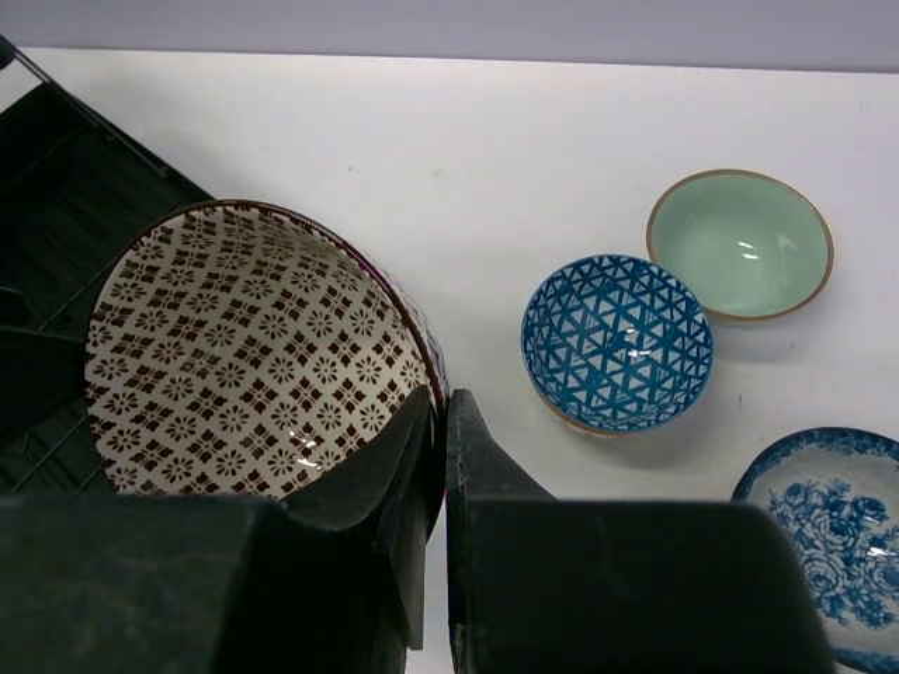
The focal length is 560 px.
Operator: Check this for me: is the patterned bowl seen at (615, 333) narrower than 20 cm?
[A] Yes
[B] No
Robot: A
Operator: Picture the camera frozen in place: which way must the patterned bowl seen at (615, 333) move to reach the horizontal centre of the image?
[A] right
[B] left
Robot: B
